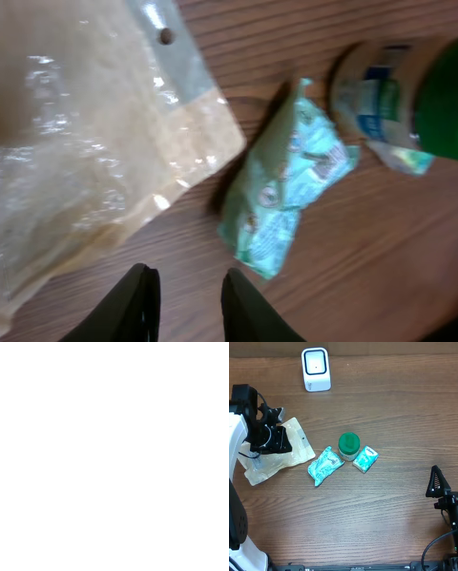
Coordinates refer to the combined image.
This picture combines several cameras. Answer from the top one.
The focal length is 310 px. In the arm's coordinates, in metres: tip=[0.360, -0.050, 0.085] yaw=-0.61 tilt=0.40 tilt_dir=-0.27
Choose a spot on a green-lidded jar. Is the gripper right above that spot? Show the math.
Green-lidded jar: pixel (453, 95)
Spot straight below the gripper: (131, 193)
Offset right in the picture ≈ 0.145 m
Offset up in the picture ≈ 0.053 m
Picture right, in the arm's axes = (cos(yaw), sin(yaw)) = (cos(-0.61), sin(-0.61)) = (0.820, -0.573)
Picture up, in the arm's axes = (-sin(yaw), cos(yaw)) = (0.573, 0.820)
Move = offset right × picture right + offset up × picture up = 0.145 × (0.820, -0.573) + 0.053 × (0.573, 0.820) = (0.149, -0.040) m
New position = tip + move = (0.360, -0.050) + (0.149, -0.040) = (0.509, -0.090) m
Distance to move = √(0.149² + (-0.040)²) = 0.154 m
Lined up (within 0.02 m)? 0.154 ≥ 0.02, so no
